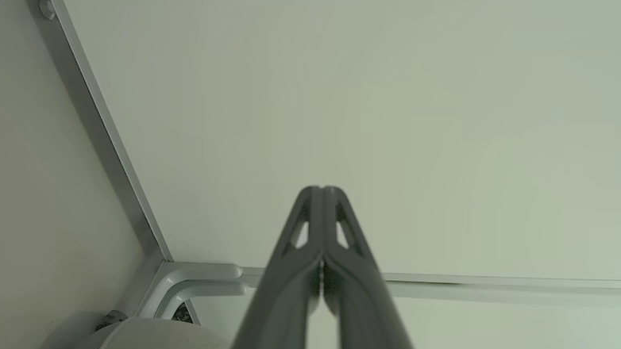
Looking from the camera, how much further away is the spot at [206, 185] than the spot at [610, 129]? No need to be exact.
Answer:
That's about 21 centimeters.
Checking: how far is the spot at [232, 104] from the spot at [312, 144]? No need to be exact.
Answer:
About 14 centimeters.
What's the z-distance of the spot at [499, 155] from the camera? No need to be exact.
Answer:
It's roughly 58 centimeters from the lens.
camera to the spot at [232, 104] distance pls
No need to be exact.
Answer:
That's 61 centimeters.
